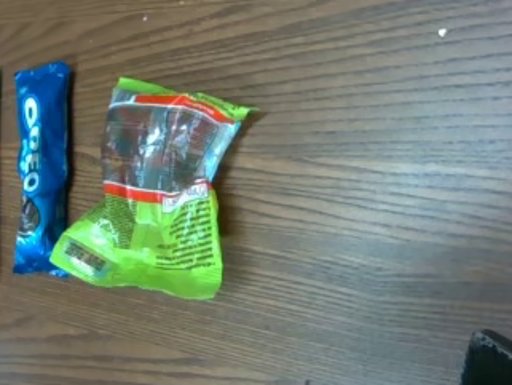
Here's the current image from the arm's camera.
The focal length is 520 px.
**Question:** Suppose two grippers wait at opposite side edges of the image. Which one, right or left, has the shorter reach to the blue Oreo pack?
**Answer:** left

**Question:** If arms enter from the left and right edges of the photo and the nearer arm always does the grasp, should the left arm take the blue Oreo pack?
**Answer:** yes

